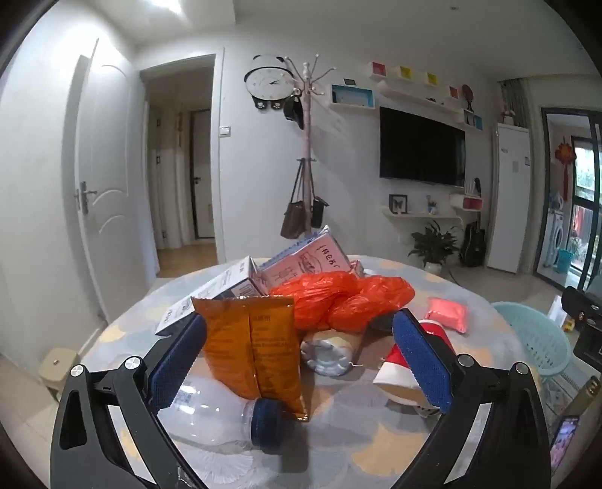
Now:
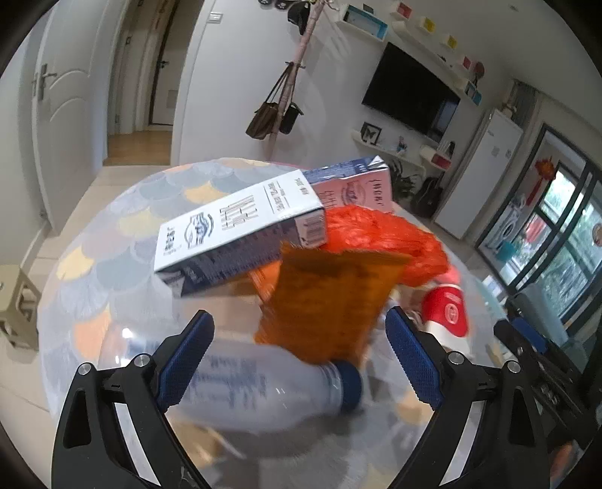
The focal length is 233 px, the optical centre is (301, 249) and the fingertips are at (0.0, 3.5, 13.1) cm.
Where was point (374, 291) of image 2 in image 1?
[270, 331]
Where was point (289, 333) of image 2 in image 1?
[219, 368]
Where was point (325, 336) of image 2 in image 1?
[245, 372]
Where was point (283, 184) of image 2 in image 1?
[233, 269]
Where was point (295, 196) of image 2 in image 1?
[236, 274]
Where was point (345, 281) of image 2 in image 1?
[244, 323]
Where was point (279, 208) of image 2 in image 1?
[223, 285]
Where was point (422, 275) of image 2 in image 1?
[354, 316]
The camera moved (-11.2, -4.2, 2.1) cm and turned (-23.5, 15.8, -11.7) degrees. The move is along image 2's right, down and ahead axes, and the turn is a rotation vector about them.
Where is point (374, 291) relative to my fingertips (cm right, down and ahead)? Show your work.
In image 1: (270, 331)
Lens distortion: small
Without the rotation = (270, 331) rotated by (23.5, -15.8, 11.7) degrees = (196, 220)
Parallax in x = 196 − 374 = -178 px
Pixels from centre = 196 − 301 = -105 px
Depth = (focal length × move right − pixels from centre × move ahead) / parallax = (233 × (-11.2) − (-105) × 2.1) / (-178) = (-2609.6 − (-220.5)) / (-178) = -2389.1 / (-178) = 13.4 cm
Right of the camera ≈ 4.4 cm
Down from the camera ≈ 2.6 cm
Offset = (right, down, depth) − fingertips = (4.4, 2.6, 13.4) − (0.0, 3.5, 13.1) = (4.4, -0.9, 0.3) cm
If I closed now, would that point be between the fingertips? maybe
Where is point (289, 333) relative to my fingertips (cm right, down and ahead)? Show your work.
In image 1: (219, 368)
Lens distortion: too large to triangulate
Depth ≈ 13.2 cm
Right of the camera ≈ -0.7 cm
Down from the camera ≈ 5.0 cm
Offset = (right, down, depth) − fingertips = (-0.7, 5.0, 13.2) − (0.0, 3.5, 13.1) = (-0.7, 1.5, 0.1) cm
If I closed now, would that point be between the fingertips? maybe
